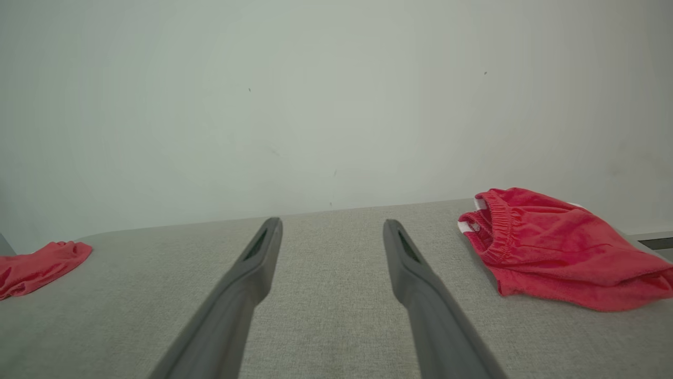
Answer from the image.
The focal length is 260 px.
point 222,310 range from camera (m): 0.07
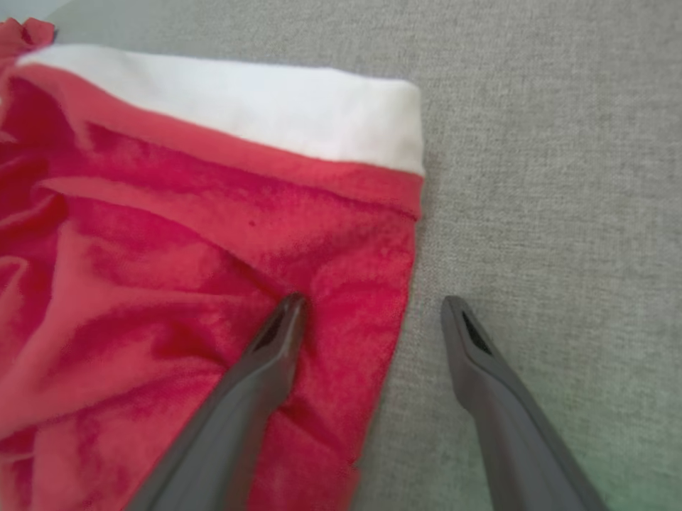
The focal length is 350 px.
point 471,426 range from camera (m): 0.08
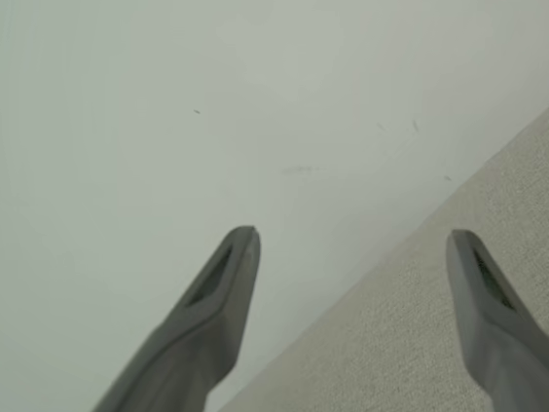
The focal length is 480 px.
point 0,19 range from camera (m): 0.67
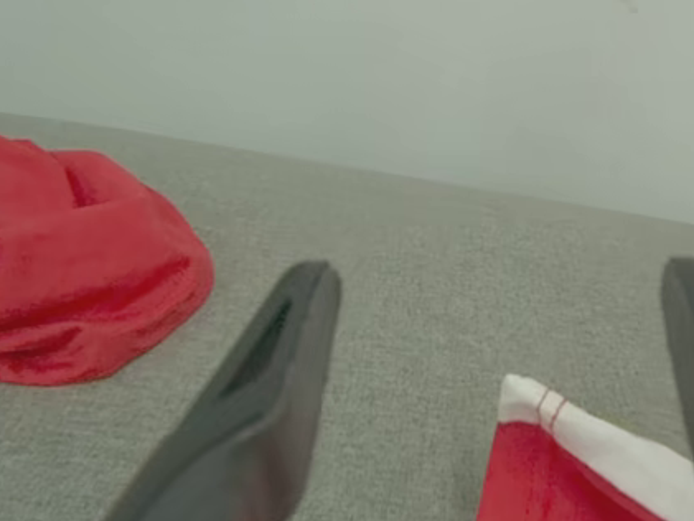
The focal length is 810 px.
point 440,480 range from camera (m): 0.25
